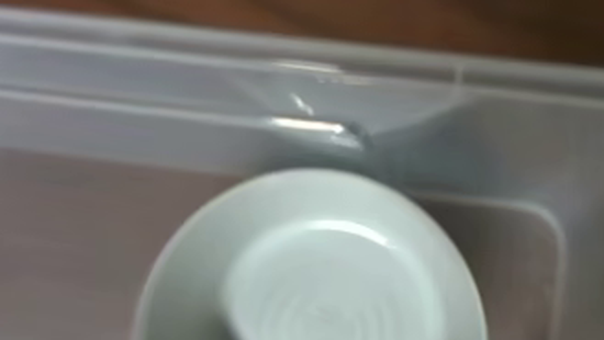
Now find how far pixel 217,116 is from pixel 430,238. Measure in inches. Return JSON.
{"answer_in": 3.1}
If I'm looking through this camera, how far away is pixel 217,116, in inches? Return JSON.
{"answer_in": 7.5}
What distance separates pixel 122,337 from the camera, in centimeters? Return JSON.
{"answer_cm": 27.6}
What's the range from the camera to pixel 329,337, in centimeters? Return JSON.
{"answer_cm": 23.6}
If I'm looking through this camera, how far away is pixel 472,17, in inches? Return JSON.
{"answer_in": 10.4}
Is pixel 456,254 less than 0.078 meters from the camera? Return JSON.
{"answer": false}
